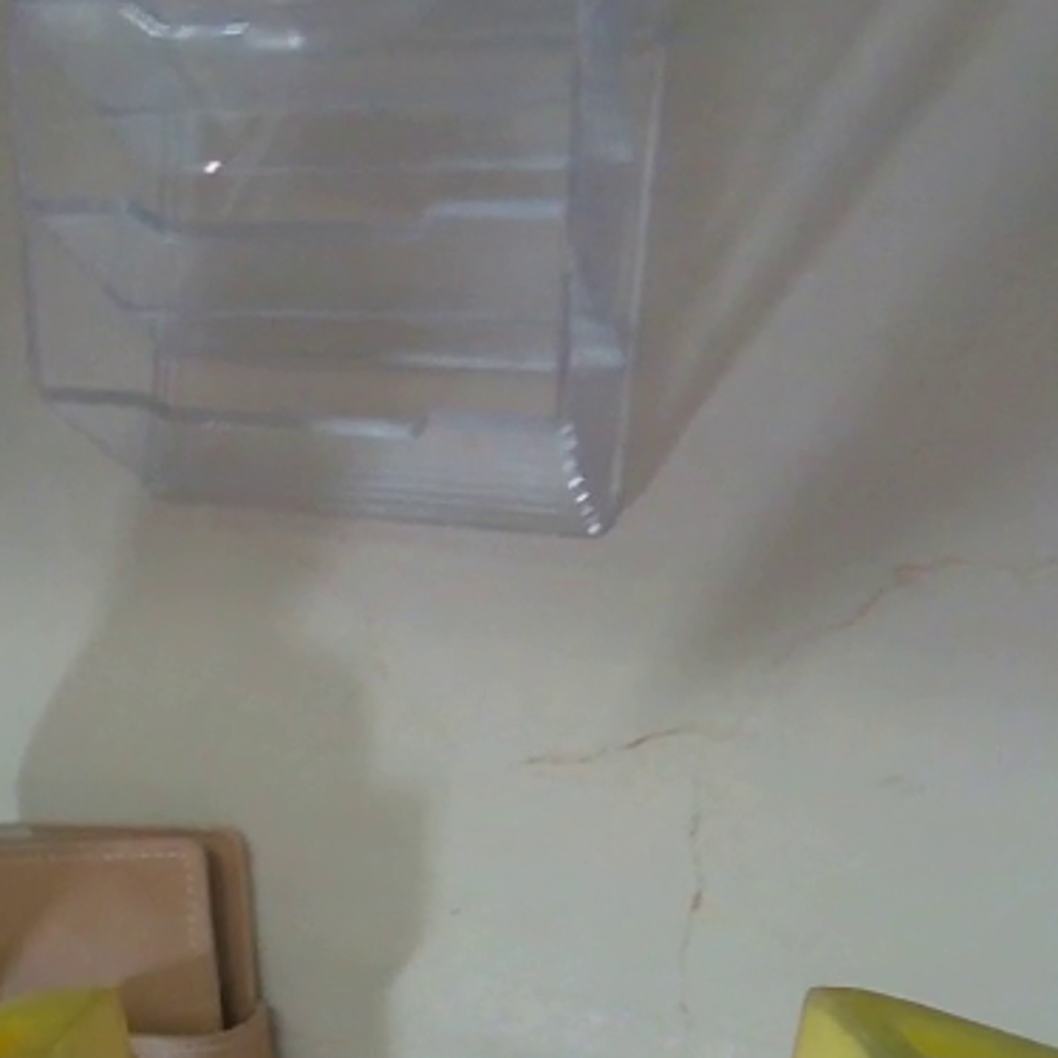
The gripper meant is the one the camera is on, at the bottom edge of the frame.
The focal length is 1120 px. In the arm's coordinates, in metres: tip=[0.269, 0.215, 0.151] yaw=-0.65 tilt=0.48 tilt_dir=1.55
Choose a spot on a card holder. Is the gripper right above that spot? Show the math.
Card holder: at (100, 960)
Spot straight below the gripper: (657, 761)
Offset right in the image ~ -0.121 m
Offset up in the image ~ -0.049 m
Image right, in the arm's axes = (cos(yaw), sin(yaw)) = (cos(-0.65), sin(-0.65)) = (0.796, -0.605)
Image up, in the arm's axes = (-sin(yaw), cos(yaw)) = (0.605, 0.796)
Move = offset right * image right + offset up * image up = -0.121 * (0.796, -0.605) + (-0.049) * (0.605, 0.796) = (-0.126, 0.034) m
Goal = tip + move = (0.269, 0.215) + (-0.126, 0.034) = (0.143, 0.249) m
Length of the move = sqrt((-0.126)**2 + 0.034**2) = 0.131 m
Lined up (within 0.02 m)? 0.131 >= 0.02, so no
